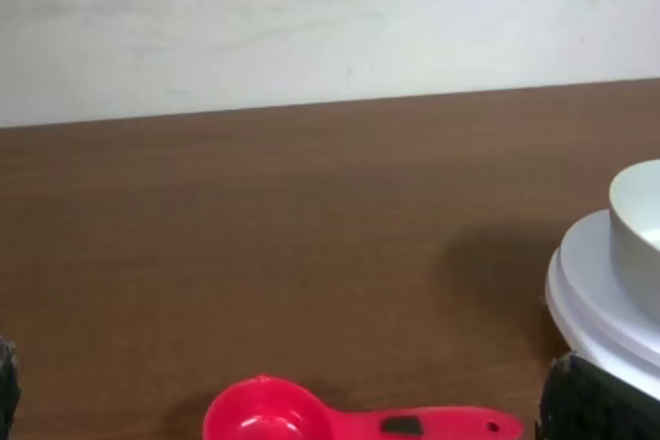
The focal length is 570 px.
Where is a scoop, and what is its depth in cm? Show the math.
Position in the image: (278, 435)
Edge pixels: (204, 434), (520, 434)
Span in pixels = 520 - 204 = 316 px
True span ~ 14.9 cm
Distance = focal length * true span / span in pixels = 570 * 14.9 / 316 = 26.9 cm
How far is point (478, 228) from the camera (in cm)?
41.4
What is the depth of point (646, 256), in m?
0.26
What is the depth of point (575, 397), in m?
0.09
